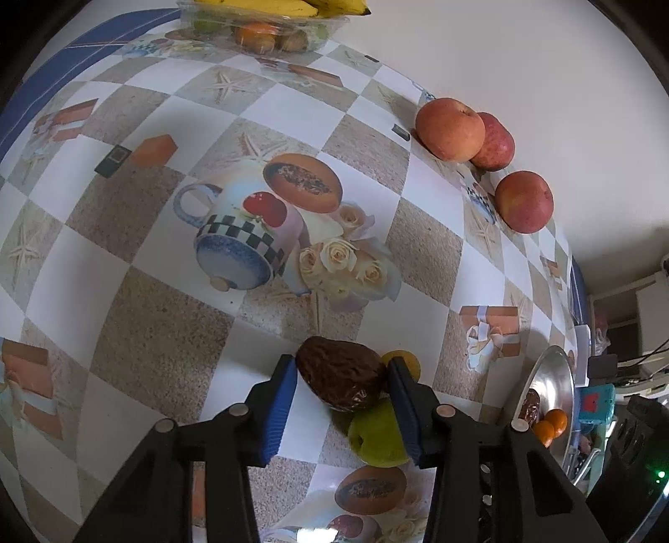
Q1. Set the gripper width for the dark brown wrinkled fruit at [345, 374]: how wide is it, in centimetres? Round it.
A1. 4 cm

Q2. Estimate the real-world distance between the steel bowl at [551, 379] and the dark brown wrinkled fruit at [345, 374]. Measure in centimetres. Round it.
A2. 30 cm

Q3. How far apart, point to point, are the green fruit at [375, 438] and the orange at [540, 430], in centimetres? Round it.
A3. 24 cm

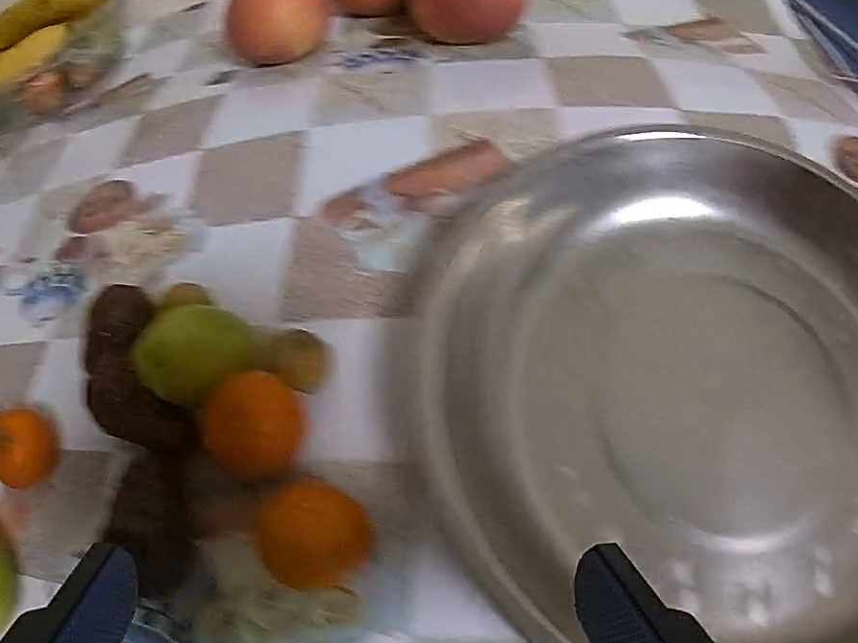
Q4. Set the gripper width for the green fruit at [187, 350]: how wide is it, in centimetres? Round it.
A4. 4 cm

Q5. Estimate the real-world distance between the orange at [314, 532] and the steel plate at [675, 346]. Measure in centimetres. Round it.
A5. 15 cm

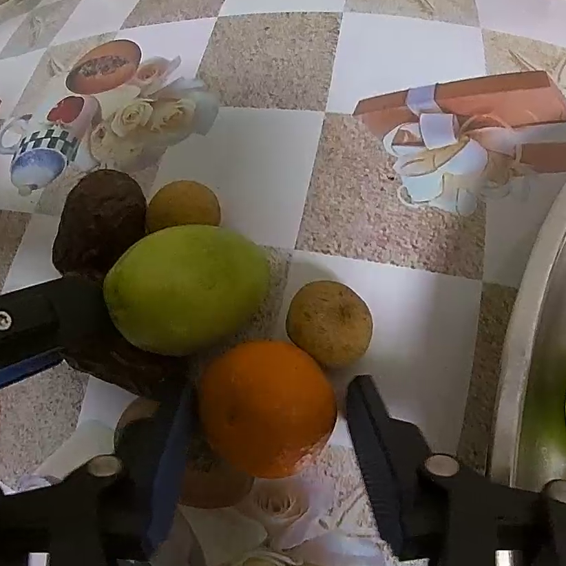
Q6. Estimate the real-world distance between the green fruit at [186, 285] and the dark brown fruit at [102, 219]. Measure in centimetres. Round it.
A6. 5 cm

